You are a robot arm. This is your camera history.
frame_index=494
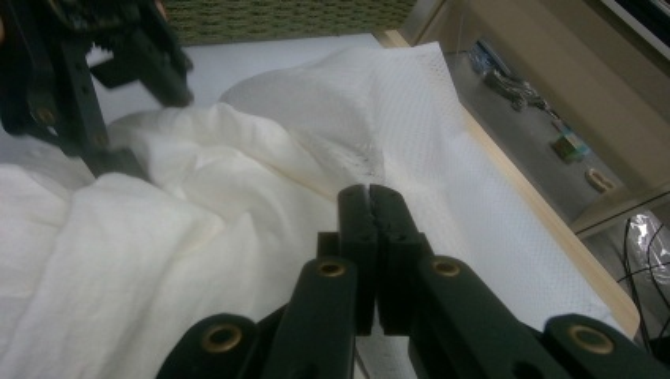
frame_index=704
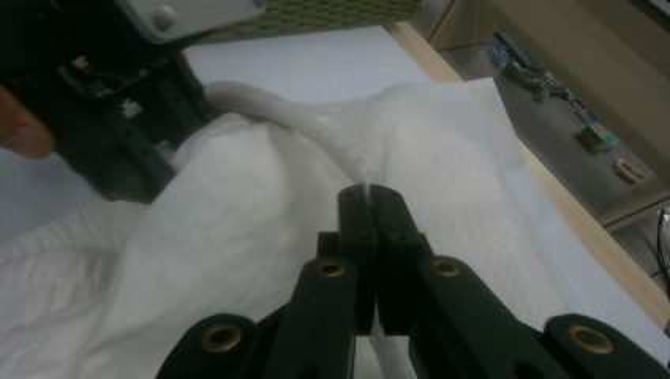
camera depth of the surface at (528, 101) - 204.7 centimetres.
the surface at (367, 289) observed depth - 7.8 centimetres.
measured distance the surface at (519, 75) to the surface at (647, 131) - 88.8 centimetres.
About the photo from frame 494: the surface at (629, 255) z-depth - 178.9 centimetres.
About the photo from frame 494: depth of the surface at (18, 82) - 14.4 centimetres.
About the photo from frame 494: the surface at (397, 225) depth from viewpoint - 8.7 centimetres.
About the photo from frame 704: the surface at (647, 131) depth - 132.5 centimetres.
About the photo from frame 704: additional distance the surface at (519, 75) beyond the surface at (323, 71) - 167.6 centimetres.
